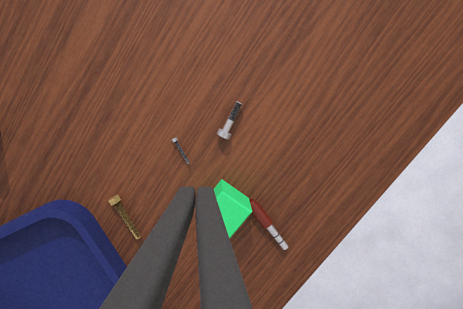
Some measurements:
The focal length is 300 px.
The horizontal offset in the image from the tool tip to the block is 23 mm to the right.
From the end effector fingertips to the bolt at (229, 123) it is 97 mm.
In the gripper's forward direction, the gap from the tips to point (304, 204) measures 99 mm.
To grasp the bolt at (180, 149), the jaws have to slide left.
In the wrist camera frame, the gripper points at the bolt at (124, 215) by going down.
